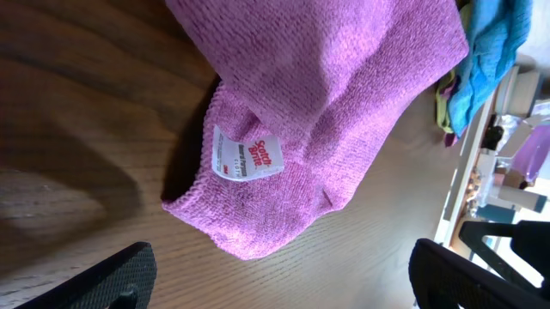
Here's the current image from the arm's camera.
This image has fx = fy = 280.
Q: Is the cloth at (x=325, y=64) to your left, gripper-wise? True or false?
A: false
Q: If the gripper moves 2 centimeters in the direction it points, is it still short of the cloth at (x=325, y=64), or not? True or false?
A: true
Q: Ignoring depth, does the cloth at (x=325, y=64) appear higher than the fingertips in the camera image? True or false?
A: true
